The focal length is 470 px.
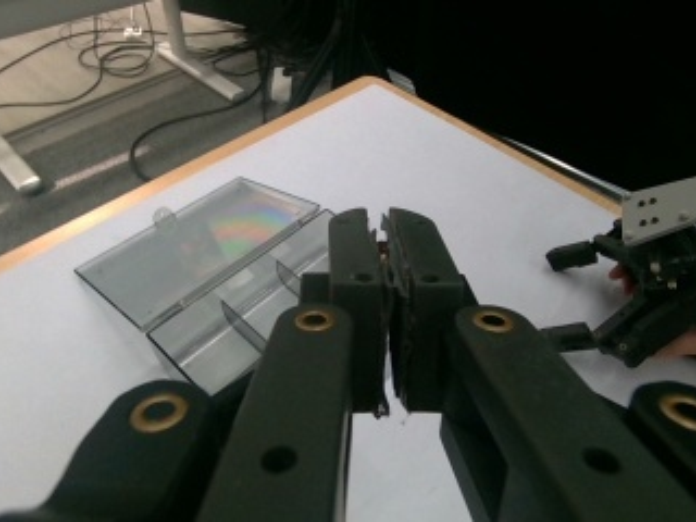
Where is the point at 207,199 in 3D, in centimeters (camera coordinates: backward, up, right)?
(-47.0, 6.2, -14.0)

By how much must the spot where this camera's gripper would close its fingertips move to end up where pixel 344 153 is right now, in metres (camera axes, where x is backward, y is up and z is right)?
(-0.442, 0.121, -0.008)

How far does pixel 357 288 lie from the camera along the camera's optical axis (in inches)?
3.37

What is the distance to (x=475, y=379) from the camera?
2.67 inches

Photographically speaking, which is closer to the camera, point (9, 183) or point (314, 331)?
point (314, 331)

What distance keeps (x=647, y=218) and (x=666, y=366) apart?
150 millimetres

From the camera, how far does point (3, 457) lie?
303 millimetres

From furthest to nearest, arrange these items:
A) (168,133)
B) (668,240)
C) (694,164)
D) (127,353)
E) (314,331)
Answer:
(168,133) → (694,164) → (127,353) → (668,240) → (314,331)

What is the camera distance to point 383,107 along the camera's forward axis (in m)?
0.621

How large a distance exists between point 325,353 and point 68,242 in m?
0.440

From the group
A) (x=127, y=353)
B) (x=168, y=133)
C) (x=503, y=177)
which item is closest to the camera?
(x=127, y=353)

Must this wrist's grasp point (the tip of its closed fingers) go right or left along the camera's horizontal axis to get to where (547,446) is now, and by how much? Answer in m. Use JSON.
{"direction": "right", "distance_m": 0.018}

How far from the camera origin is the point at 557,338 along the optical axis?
37.2cm

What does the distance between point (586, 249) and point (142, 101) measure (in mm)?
1706

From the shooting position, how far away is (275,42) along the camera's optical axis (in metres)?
1.892

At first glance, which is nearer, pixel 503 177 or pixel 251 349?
pixel 251 349

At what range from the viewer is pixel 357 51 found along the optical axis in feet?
5.101

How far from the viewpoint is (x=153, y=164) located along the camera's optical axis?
1.485 m

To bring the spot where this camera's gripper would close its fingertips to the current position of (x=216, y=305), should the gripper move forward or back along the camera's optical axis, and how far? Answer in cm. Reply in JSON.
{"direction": "forward", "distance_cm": 26.2}

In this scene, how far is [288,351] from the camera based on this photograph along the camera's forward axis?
0.069m

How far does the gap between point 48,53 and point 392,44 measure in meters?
1.365

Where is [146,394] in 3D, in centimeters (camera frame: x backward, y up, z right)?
(-6.2, -1.8, -2.7)

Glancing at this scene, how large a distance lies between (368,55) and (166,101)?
2.495 ft

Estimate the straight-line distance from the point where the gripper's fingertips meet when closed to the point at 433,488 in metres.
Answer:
0.268

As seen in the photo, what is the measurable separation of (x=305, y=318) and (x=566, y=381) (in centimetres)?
4.0

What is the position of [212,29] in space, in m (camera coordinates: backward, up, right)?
(-2.108, 1.041, -0.612)

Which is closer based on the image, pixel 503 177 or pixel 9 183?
pixel 503 177
